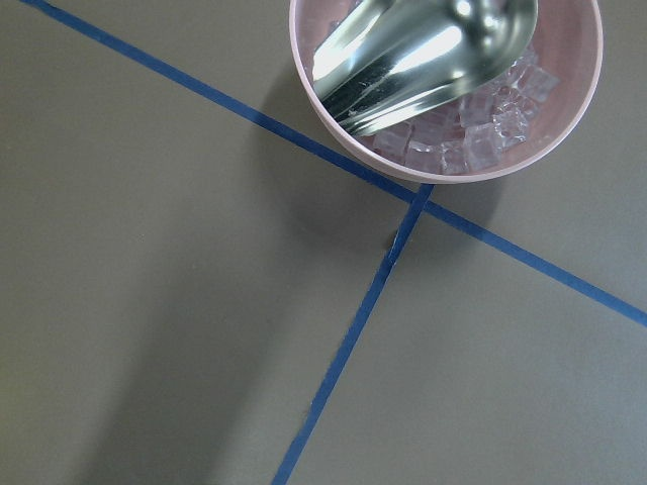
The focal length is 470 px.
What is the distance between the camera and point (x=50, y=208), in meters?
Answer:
About 0.354 m from the camera.
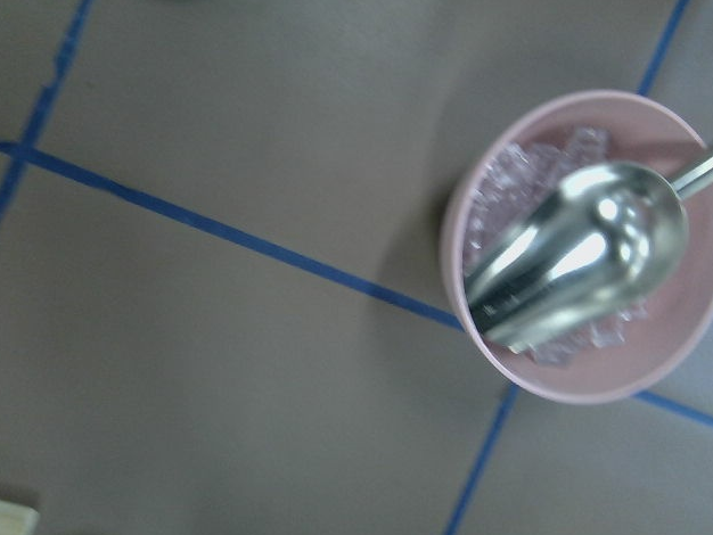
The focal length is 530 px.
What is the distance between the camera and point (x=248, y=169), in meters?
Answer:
About 0.368 m from the camera.
